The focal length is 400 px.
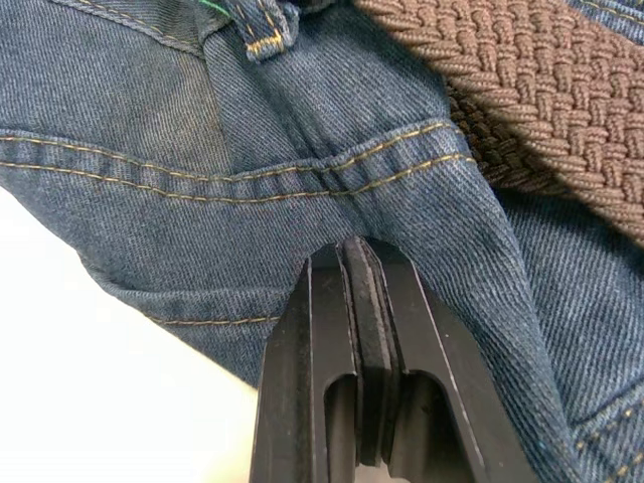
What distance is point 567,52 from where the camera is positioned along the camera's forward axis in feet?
0.264

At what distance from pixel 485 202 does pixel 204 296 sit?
6.9cm

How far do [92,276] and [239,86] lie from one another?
2.52 inches

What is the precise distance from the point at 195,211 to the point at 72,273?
0.042 metres

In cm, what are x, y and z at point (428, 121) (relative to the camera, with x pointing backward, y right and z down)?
(-8.7, 2.4, -2.5)

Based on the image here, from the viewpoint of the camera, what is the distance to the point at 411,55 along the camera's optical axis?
0.088m

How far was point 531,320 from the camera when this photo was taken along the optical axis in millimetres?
78

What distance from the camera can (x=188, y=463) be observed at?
0.094 meters

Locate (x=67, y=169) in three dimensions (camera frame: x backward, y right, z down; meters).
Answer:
(-0.104, -0.066, -0.018)

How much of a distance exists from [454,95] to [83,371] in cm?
11.6

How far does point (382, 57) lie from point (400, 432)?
0.078m

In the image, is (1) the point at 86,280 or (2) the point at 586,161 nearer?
(2) the point at 586,161

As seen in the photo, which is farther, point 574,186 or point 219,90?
point 219,90

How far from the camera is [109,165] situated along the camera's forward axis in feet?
0.345

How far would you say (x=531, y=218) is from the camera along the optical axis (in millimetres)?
92

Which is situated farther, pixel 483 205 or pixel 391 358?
pixel 483 205

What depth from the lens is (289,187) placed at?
0.336 ft

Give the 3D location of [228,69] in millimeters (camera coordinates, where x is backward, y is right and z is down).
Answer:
(-108, -24, -45)

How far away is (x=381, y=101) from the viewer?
9.1 cm

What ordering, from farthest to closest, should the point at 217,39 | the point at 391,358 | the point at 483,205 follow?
the point at 217,39 → the point at 483,205 → the point at 391,358

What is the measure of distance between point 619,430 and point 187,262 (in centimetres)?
10.0

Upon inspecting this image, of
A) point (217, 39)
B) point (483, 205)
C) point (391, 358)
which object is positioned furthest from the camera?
point (217, 39)

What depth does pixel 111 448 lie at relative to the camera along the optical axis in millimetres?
99
